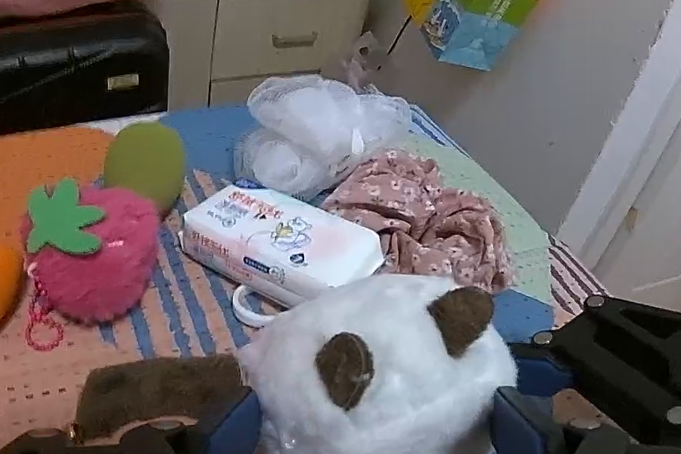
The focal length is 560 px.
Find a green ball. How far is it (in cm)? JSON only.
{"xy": [144, 157], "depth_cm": 23.6}
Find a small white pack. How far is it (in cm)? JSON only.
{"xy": [270, 242], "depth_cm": 22.0}
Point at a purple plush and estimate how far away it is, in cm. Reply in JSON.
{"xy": [99, 286], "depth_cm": 18.4}
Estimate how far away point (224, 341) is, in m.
0.212
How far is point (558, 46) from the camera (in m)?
0.737
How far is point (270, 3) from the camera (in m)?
0.989
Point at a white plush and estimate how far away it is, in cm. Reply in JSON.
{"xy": [415, 434], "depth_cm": 13.0}
